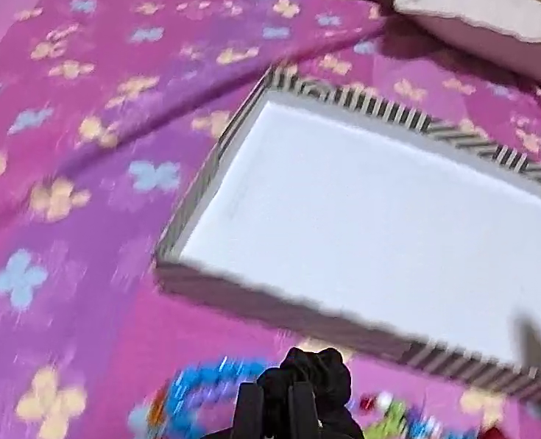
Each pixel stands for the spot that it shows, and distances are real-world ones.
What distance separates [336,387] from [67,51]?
0.475m

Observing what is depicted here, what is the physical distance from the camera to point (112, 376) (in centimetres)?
22.1

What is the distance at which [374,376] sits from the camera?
244 millimetres

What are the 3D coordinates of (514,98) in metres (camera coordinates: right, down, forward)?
(0.332, -0.178, 0.547)

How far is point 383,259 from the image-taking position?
30.4 cm

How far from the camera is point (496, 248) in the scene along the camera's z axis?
1.082 ft

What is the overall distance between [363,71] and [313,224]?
0.268 metres

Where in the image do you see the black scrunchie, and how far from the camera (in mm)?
(310, 366), 140 mm

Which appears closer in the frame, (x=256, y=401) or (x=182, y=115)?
(x=256, y=401)

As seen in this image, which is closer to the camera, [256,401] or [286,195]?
[256,401]

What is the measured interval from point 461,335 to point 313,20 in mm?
481

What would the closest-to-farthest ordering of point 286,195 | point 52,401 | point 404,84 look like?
1. point 52,401
2. point 286,195
3. point 404,84

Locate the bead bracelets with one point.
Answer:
[204,388]

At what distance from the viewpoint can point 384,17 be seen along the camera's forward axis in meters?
0.622

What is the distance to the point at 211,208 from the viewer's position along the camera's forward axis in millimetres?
311

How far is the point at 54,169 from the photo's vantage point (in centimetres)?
30.7

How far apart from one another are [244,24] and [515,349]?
0.481 metres

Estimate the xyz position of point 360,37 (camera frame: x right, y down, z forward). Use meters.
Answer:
(0.115, -0.241, 0.551)

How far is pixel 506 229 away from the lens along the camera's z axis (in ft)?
1.140
